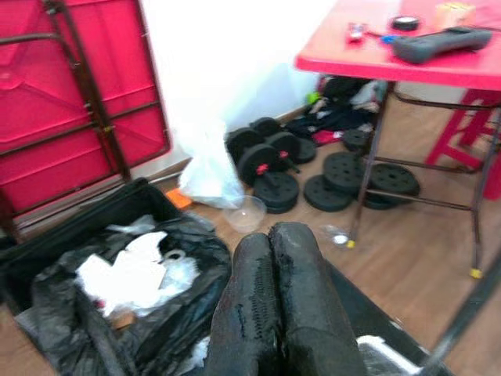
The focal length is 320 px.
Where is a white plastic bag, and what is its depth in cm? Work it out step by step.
Position in the image: (209, 180)
Edge pixels: (195, 127), (216, 207)
Span in pixels = sqrt((216 - 195)**2 + (207 - 127)**2) = 83 px
Physical span ~ 32.4 cm
Depth = focal length * physical span / span in pixels = 320 * 32.4 / 83 = 124.9 cm
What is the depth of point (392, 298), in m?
0.984
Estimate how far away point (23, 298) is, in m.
0.746
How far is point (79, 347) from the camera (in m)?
0.669
